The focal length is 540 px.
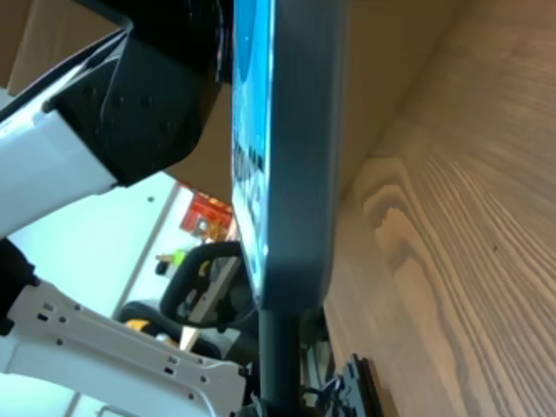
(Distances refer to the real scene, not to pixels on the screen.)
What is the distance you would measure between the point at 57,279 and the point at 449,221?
94.87 inches

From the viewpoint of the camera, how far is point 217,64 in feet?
0.834

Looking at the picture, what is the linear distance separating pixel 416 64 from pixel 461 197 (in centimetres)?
36.0

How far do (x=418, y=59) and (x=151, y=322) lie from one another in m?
1.880

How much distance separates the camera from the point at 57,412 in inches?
114.59

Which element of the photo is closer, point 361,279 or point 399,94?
point 361,279

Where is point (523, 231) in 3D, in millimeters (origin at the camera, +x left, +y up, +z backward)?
(-215, -20, -469)

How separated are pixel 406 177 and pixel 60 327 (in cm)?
50.5

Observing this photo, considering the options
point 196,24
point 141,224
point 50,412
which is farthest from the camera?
point 50,412

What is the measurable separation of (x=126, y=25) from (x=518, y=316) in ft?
1.184

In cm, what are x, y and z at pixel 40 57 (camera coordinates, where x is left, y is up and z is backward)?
(39.0, 24.8, -90.3)

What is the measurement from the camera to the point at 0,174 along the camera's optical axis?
29.0 centimetres

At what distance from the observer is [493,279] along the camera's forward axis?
47.8 cm

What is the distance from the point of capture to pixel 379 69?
2.866 ft

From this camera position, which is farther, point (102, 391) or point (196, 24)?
point (102, 391)

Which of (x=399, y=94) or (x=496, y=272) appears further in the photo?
(x=399, y=94)

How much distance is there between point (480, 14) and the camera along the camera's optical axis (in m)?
0.764

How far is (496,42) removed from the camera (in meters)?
0.681

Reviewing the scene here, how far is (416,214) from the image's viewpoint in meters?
0.673

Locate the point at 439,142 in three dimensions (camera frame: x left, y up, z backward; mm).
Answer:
(-210, 85, -703)

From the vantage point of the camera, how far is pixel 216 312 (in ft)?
7.200

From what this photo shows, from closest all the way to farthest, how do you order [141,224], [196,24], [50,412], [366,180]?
1. [196,24]
2. [366,180]
3. [141,224]
4. [50,412]

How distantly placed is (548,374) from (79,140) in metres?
0.343
